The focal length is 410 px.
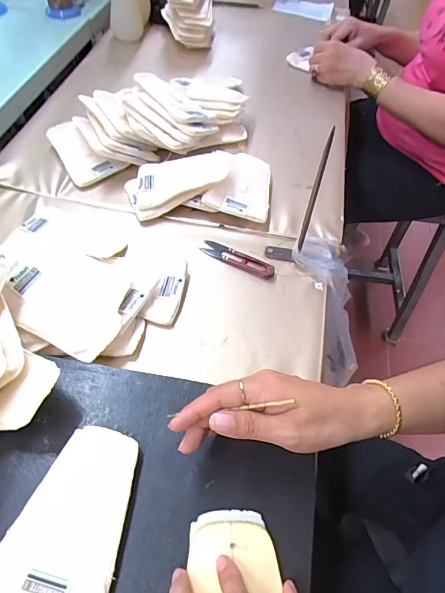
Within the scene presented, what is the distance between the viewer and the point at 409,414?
31.7 cm

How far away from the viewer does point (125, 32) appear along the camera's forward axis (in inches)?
33.16

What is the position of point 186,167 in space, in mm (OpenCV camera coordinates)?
(-51, -179, 565)

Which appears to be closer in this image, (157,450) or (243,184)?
(157,450)

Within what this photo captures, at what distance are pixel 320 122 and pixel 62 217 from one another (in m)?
0.465

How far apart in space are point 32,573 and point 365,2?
2686 millimetres

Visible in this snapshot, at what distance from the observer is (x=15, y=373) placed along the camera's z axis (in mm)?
342

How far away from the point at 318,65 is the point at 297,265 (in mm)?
492

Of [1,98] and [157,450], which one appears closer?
[157,450]

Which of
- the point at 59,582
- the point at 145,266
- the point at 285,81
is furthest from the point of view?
the point at 285,81

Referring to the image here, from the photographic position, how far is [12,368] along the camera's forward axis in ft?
1.116

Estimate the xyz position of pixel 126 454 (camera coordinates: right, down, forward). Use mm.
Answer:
(-81, 133, 342)

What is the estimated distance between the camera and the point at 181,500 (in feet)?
1.090

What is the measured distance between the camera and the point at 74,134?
61.9 centimetres

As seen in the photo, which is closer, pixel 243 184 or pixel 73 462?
pixel 73 462

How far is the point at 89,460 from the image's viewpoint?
13.34 inches

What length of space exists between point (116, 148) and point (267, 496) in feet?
1.571

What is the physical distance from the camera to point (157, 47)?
85.0cm

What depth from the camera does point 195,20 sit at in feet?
2.621

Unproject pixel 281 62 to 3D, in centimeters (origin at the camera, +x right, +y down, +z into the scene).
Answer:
(12.3, -48.5, 84.1)

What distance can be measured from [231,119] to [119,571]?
61.0 centimetres

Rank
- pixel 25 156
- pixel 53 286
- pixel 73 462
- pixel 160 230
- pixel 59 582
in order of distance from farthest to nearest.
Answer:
pixel 25 156 → pixel 160 230 → pixel 53 286 → pixel 73 462 → pixel 59 582

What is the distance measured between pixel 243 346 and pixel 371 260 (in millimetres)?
1164
